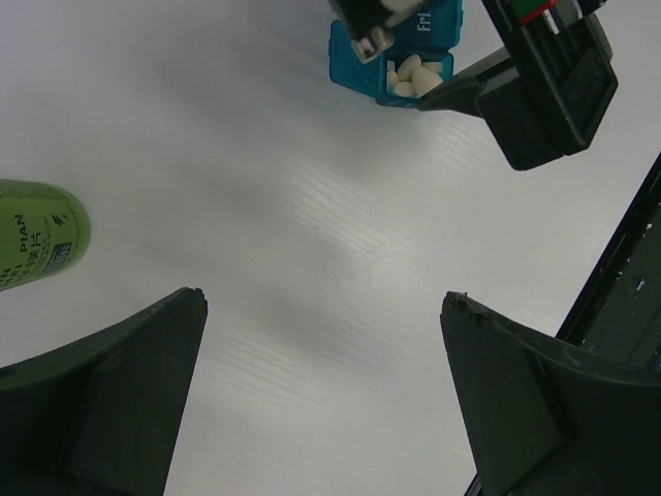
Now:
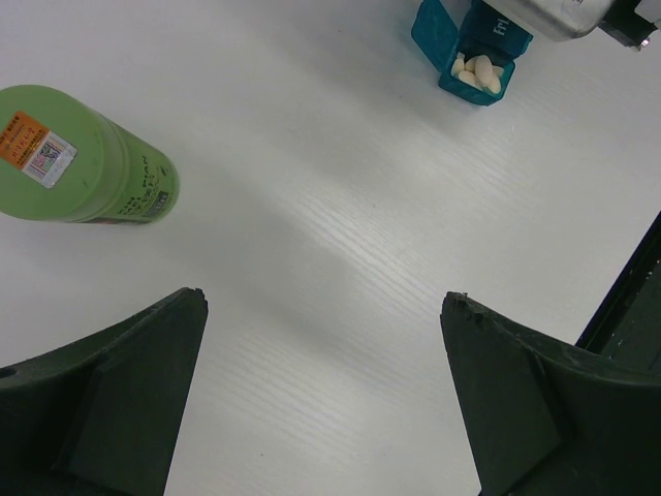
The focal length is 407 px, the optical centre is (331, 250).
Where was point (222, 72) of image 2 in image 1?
[125, 89]
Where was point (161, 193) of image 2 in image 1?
[59, 246]
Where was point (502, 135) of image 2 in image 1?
[455, 136]
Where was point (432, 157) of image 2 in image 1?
[378, 168]
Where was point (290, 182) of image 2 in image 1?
[219, 210]
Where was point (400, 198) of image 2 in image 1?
[345, 217]
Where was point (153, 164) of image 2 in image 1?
[37, 219]
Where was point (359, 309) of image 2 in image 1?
[310, 342]
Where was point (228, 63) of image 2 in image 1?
[131, 78]
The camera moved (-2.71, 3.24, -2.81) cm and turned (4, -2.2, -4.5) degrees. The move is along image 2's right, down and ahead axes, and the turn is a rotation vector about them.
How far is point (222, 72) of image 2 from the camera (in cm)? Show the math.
Same point in image 1: (125, 89)
Lens distortion: small
Corrected for the turn = (125, 89) rotated by (-4, 2.2, 4.5) degrees = (161, 109)
Shift in x = 161 - 222 = -61 px
Pixels from centre = 161 - 331 = -170 px
Depth = (focal length * move right - pixels from centre * move ahead) / shift = (407 * (-2.71) - (-170) * (-2.81)) / (-61) = (-1102.97 - 477.7) / (-61) = -1580.67 / (-61) = 25.9 cm
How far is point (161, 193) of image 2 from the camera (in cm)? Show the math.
Same point in image 1: (59, 246)
Lens distortion: small
Corrected for the turn = (59, 246) rotated by (-4, 2.2, 4.5) degrees = (81, 254)
Shift in x = 81 - 161 = -80 px
Pixels from centre = 81 - 331 = -250 px
Depth = (focal length * move right - pixels from centre * move ahead) / shift = (407 * (-2.71) - (-250) * (-2.81)) / (-80) = (-1102.97 - 702.5) / (-80) = -1805.47 / (-80) = 22.6 cm
